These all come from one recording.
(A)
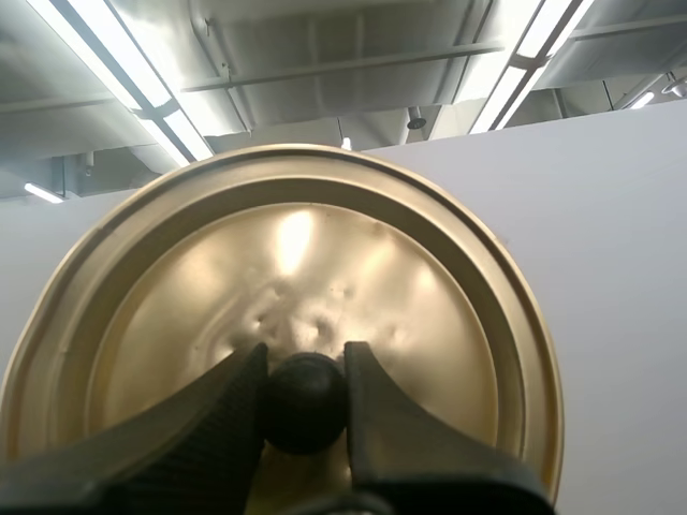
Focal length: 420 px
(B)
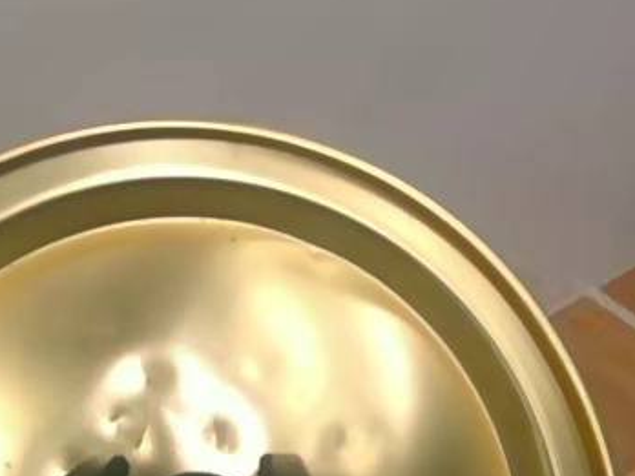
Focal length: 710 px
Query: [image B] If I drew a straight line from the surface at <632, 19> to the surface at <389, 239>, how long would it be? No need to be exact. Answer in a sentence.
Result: The distance from the surface at <632, 19> to the surface at <389, 239> is 0.4 m.
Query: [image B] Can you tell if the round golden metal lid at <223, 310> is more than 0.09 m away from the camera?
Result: yes
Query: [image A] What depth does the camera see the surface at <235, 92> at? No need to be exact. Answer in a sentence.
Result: Judging by eye, the surface at <235, 92> is 1.2 m from the camera.
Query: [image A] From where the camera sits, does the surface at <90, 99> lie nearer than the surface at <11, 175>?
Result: yes
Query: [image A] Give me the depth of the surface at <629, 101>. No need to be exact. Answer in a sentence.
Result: Seen from the camera, the surface at <629, 101> lies at a depth of 1.9 m.
